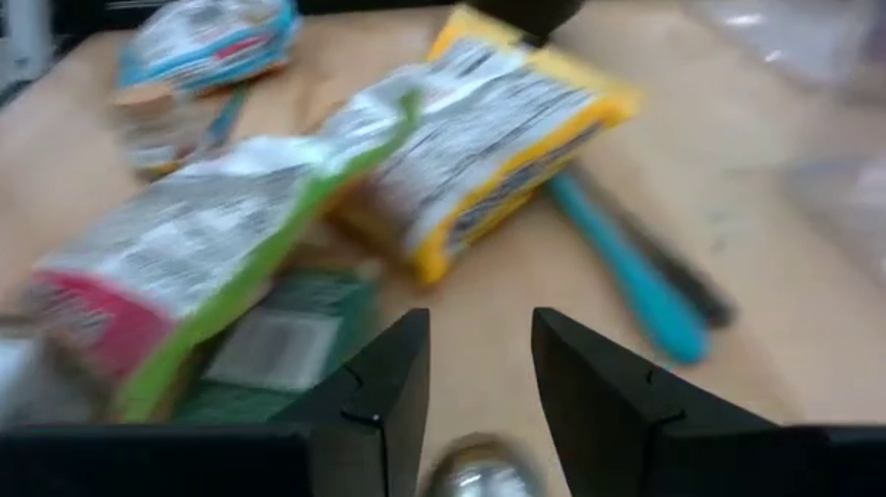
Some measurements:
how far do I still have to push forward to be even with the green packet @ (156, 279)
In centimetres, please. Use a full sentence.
Looking down the gripper's axis, the fingertips are behind the green packet @ (156, 279) by 1.1cm.
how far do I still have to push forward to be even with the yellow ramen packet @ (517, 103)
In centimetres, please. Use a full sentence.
Looking down the gripper's axis, the fingertips are behind the yellow ramen packet @ (517, 103) by 13.1cm.
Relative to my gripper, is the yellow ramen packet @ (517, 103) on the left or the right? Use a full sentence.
Relative to my fingers, the yellow ramen packet @ (517, 103) is on my right.
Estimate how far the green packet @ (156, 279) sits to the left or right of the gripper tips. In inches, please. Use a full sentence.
Measured left/right from the fingertips, the green packet @ (156, 279) sits 3.1in left.
